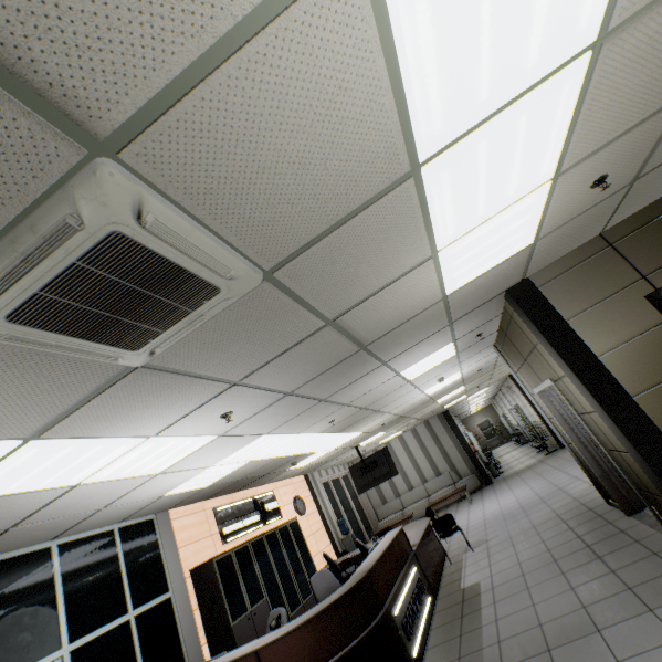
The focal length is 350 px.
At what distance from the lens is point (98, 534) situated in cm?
541

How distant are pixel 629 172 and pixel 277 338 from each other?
339 centimetres

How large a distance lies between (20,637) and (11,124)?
577cm

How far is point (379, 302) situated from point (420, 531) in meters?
6.64

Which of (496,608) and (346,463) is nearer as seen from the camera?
(496,608)

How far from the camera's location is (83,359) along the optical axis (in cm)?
197

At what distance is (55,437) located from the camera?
2.54 meters

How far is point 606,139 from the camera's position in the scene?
2445mm

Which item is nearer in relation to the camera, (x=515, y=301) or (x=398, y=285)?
(x=398, y=285)

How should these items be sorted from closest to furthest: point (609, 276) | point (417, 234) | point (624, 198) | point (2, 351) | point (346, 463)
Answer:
point (2, 351) → point (417, 234) → point (624, 198) → point (609, 276) → point (346, 463)

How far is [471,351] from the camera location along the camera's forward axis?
22.3 ft

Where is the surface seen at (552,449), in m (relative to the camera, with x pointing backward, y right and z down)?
(-14.60, 9.20, 4.92)

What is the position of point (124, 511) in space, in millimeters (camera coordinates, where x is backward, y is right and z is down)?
(-5206, -3017, 2635)

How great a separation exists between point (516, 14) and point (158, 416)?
3.35 m

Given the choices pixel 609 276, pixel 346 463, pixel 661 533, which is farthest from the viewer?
pixel 346 463

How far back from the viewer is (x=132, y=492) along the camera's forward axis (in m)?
4.57

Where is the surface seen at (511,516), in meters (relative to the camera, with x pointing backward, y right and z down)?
(-8.35, 4.28, 4.41)

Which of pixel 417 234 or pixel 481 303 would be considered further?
pixel 481 303

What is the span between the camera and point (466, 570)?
6.50 m

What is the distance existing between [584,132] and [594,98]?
27 cm

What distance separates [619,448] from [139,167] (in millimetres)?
5224

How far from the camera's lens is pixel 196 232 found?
5.05 ft

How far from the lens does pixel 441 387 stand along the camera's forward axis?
9024 mm
